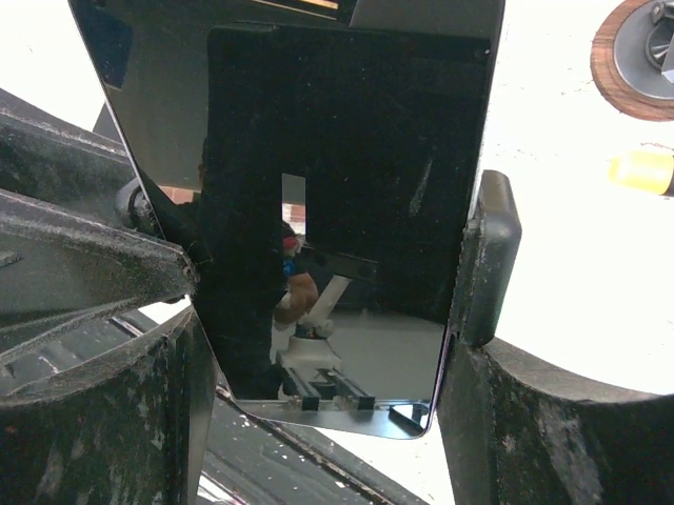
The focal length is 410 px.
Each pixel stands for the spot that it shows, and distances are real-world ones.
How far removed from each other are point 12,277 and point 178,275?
34 mm

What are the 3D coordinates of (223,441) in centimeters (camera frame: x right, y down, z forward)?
(-9.6, 15.3, 33.7)

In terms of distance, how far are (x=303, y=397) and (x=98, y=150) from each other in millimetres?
91

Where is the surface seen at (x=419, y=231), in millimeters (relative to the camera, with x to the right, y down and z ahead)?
(18, -5, 94)

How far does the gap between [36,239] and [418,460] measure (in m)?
0.299

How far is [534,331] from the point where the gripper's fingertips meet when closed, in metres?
0.209

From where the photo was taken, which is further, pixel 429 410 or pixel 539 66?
pixel 539 66

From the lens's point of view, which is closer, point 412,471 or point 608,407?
point 608,407

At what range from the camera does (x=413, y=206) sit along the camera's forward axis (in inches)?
3.57

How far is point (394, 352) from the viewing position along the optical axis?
116mm

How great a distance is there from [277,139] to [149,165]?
3.0cm

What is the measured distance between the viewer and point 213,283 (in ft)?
0.355

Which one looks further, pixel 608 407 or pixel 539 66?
pixel 539 66

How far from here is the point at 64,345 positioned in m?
0.366

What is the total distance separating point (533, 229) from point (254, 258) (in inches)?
9.93

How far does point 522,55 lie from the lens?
0.989ft

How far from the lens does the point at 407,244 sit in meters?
0.096

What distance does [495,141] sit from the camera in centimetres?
30.4

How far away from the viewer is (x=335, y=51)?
7.4cm

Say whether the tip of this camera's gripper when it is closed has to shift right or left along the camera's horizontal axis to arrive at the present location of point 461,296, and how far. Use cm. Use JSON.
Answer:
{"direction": "right", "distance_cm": 3.5}

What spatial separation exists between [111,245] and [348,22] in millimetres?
66

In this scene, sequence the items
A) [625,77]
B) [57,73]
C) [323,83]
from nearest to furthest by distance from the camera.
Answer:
[323,83] < [625,77] < [57,73]

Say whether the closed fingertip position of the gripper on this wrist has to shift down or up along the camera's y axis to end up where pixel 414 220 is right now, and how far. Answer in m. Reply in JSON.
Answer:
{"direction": "up", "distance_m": 0.027}

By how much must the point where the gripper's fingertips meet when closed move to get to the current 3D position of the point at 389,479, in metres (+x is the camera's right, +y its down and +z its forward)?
(0.043, 0.151, 0.163)

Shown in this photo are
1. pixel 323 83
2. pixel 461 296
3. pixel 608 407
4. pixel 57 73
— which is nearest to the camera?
pixel 608 407

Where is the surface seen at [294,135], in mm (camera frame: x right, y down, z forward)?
(-9, -25, 85)

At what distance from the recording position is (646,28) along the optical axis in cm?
27.7
